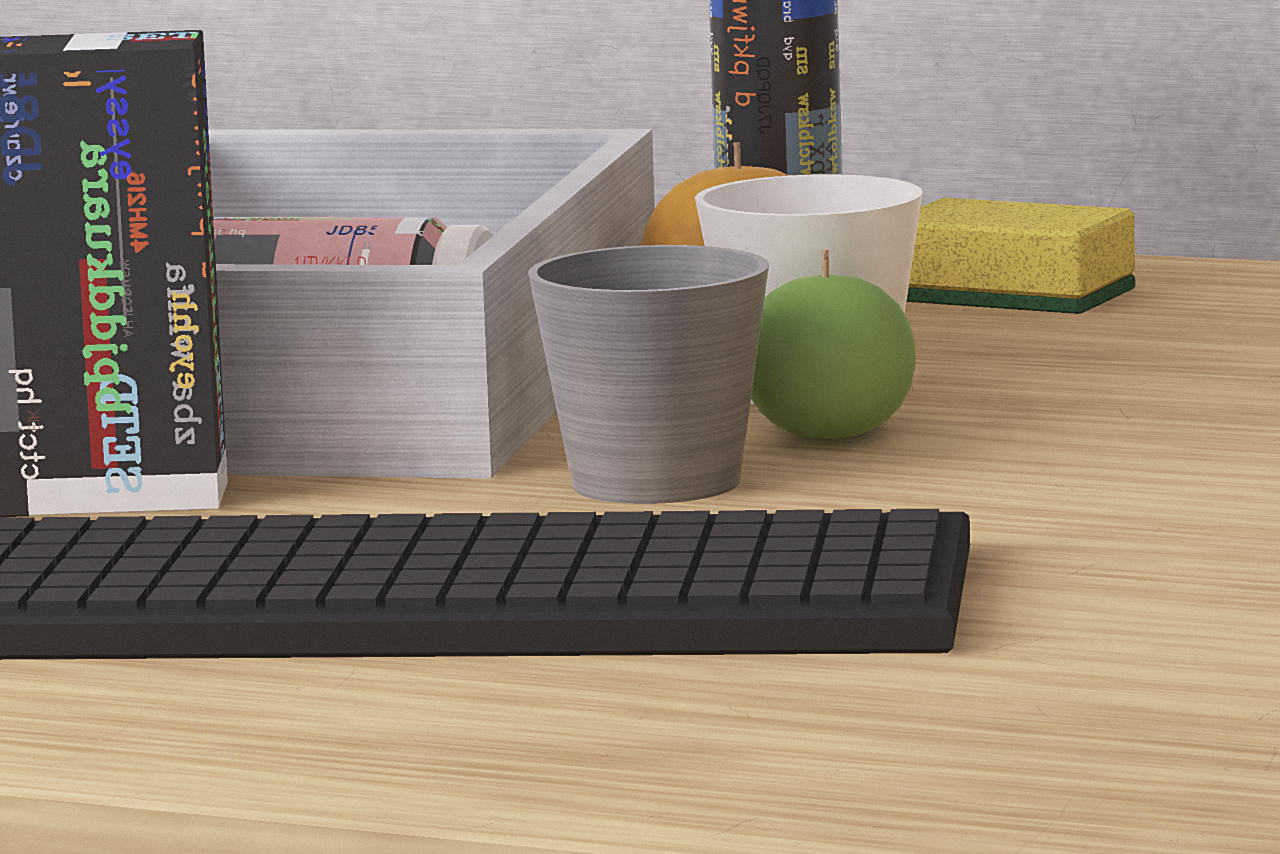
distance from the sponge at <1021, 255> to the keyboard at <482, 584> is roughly 52 cm
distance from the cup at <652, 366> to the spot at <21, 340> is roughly 22 cm
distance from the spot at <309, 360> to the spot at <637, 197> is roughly 27 cm
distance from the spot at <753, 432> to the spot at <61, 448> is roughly 26 cm
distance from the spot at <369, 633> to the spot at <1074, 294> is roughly 56 cm
